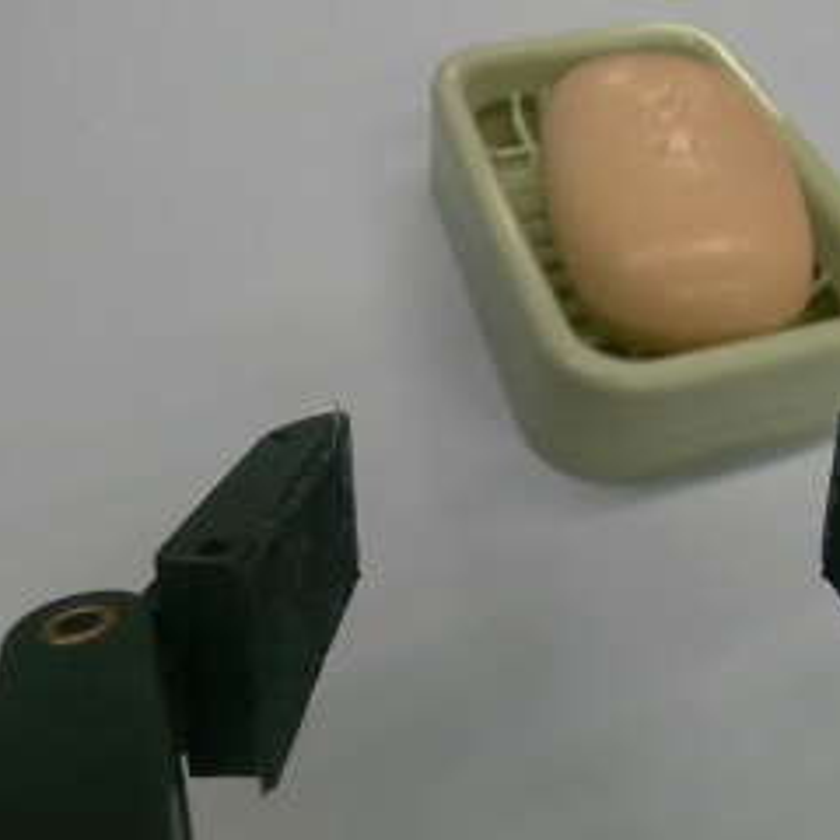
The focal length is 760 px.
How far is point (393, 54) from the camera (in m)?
0.259
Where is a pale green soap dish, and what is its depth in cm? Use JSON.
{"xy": [628, 418], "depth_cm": 14.9}
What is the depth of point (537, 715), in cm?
13.9
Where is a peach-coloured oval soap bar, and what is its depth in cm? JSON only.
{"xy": [666, 176], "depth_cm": 15.8}
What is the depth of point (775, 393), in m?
0.156
